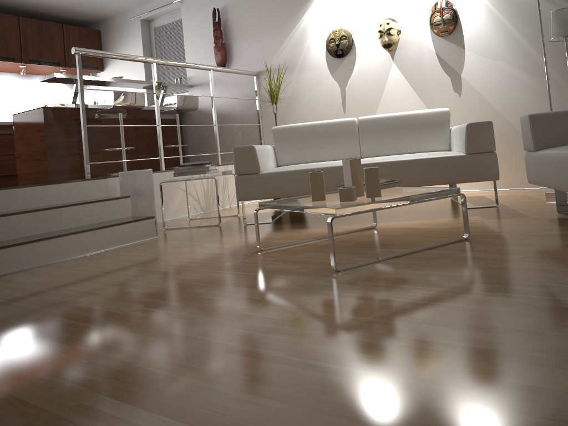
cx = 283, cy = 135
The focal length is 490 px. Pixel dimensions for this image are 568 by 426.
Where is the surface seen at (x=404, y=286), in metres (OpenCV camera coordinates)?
(0.41, 0.51, 1.65)

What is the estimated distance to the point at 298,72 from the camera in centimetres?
540

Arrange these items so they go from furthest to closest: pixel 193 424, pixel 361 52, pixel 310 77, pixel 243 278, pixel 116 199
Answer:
pixel 310 77 → pixel 361 52 → pixel 116 199 → pixel 243 278 → pixel 193 424

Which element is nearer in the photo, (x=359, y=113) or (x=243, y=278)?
(x=243, y=278)

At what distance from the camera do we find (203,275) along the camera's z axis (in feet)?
6.85

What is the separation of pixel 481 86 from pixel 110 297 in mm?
3564

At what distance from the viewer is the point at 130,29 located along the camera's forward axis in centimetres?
708

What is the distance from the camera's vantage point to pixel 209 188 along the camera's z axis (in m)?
4.88

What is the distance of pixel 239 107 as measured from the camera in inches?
233

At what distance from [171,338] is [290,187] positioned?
2055 mm

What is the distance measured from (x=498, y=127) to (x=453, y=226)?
1875 millimetres

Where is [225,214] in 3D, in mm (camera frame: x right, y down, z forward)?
(-533, 721, 4426)

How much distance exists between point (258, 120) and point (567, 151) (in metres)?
3.86

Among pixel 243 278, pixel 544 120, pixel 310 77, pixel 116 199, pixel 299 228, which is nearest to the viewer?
pixel 243 278

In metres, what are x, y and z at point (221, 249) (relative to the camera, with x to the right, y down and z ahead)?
(-0.35, 0.63, 2.67)

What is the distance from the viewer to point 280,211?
4.18 m

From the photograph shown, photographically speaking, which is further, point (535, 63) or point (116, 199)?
point (535, 63)

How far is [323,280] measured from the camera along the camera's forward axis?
5.97 feet

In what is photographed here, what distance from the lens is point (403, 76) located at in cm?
470

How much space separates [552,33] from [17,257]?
12.0ft

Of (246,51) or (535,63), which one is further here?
(246,51)

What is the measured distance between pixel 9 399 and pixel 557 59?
4202 millimetres

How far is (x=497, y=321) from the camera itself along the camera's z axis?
125 centimetres
